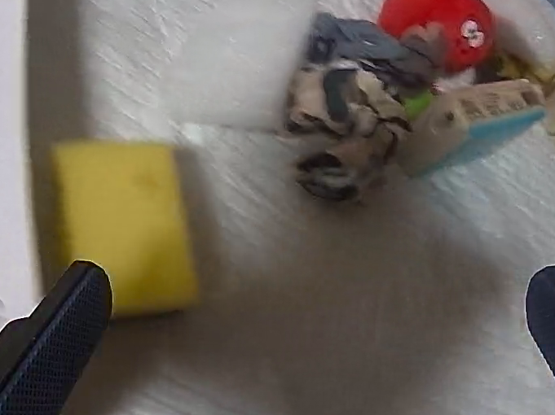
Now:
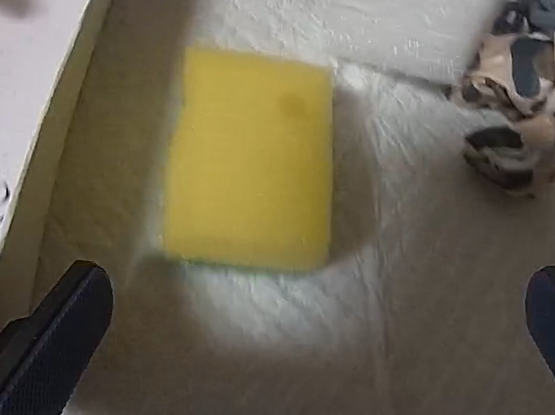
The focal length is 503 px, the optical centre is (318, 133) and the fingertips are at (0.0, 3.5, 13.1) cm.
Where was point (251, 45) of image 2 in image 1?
[101, 126]
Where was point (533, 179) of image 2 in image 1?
[358, 189]
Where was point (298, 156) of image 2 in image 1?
[157, 220]
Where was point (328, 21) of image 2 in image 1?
[164, 91]
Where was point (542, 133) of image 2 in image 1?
[356, 153]
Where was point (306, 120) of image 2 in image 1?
[157, 189]
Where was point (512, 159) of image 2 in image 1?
[336, 177]
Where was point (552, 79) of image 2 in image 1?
[360, 103]
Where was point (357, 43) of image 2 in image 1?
[190, 107]
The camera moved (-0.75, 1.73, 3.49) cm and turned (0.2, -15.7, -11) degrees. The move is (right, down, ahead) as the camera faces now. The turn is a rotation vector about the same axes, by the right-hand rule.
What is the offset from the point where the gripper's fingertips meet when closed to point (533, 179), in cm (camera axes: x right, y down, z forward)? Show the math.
In image 1: (358, 189)
Lens distortion: too large to triangulate
Depth: about 16.6 cm
Right of the camera: about 7.6 cm
Down from the camera: about 1.6 cm
Offset = (right, down, depth) - fingertips = (7.6, 1.6, 16.6) - (0.0, 3.5, 13.1) = (7.6, -1.9, 3.5) cm
Between the fingers? no
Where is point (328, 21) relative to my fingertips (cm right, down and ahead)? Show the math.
In image 1: (164, 91)
Lens distortion: small
With the camera's turn undone = (164, 91) rotated by (-0.2, 15.7, 11) degrees = (316, 80)
Disparity in y = 80 - 21 = 59 px
Pixels from centre = 80 - 133 = -53 px
Depth = (focal length * move down - pixels from centre * move ahead) / disparity = (503 * 1.73 - (-53) * 3.49) / 59 = (870.19 - (-184.97)) / 59 = 1055.16 / 59 = 17.9 cm
Right of the camera = (x - centre x) * depth / focal length = (328 - 318) * 17.9 / 503 = 0.4 cm
Down from the camera = (y - centre y) * depth / focal length = (21 - 133) * 17.9 / 503 = -4.0 cm
Offset = (right, down, depth) - fingertips = (0.4, -4.0, 17.9) - (0.0, 3.5, 13.1) = (0.4, -7.5, 4.8) cm
Between the fingers? no
